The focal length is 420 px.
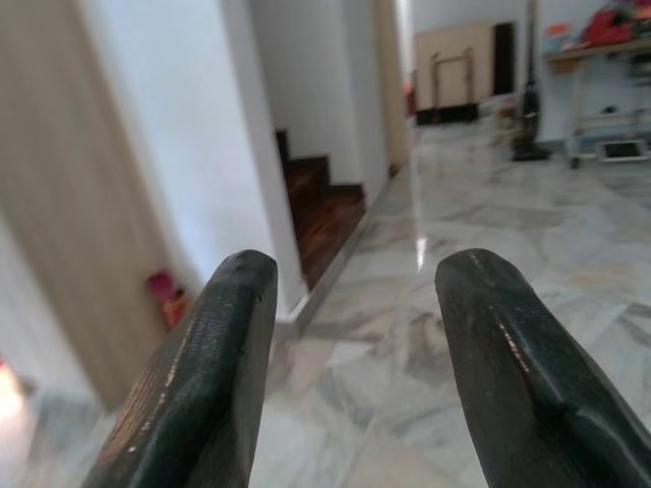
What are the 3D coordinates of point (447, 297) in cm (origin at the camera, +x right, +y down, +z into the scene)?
(2.8, 1.3, 10.0)

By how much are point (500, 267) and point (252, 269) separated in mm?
53

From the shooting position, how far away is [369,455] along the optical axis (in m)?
0.949

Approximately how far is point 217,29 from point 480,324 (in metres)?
1.089

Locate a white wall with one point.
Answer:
[174,153]

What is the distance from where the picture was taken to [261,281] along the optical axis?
0.280 ft

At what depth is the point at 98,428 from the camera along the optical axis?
3.728 ft

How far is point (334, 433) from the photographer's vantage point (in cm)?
100.9

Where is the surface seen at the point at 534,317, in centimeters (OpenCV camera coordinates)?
(3.5, 1.2, 7.0)

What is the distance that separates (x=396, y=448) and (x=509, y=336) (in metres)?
1.007

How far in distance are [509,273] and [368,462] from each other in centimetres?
98.7

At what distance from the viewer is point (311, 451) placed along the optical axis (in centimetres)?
97.7

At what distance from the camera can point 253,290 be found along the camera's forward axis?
0.078 metres

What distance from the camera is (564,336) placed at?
0.067 metres

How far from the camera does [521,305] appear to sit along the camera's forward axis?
7.2 cm
